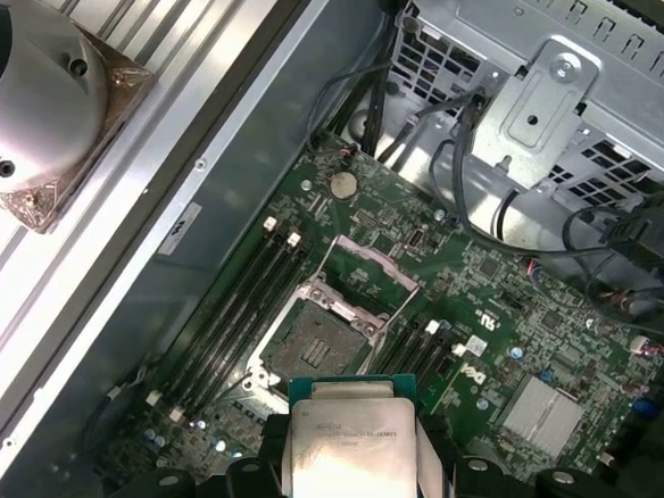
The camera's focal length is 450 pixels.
In the actual world, the spot at pixel [430, 17] is how far from the cpu cover at [368, 279]?
[A] 369 millimeters
[B] 785 millimeters
[C] 174 millimeters
[D] 82 millimeters
C
What depth would a depth sensor at the camera report for the cpu cover at [368, 279]?
[A] 332 millimeters
[B] 578 millimeters
[C] 191 millimeters
A
Does the camera see the spot at pixel [263, 8] from a shorter distance than the spot at pixel [507, 81]?
[A] No
[B] Yes
A
Is it more than 150 millimeters from the camera to the spot at pixel [272, 97]?
[A] Yes
[B] No
A
Which of the spot at pixel [430, 17] or the spot at pixel [456, 474] is the shorter distance from the camera?
[A] the spot at pixel [456, 474]
[B] the spot at pixel [430, 17]
A
How far away from the viewer does the spot at pixel [661, 382] sit?
[A] 517 millimeters
[B] 847 millimeters
[C] 1388 millimeters
[D] 315 millimeters
D
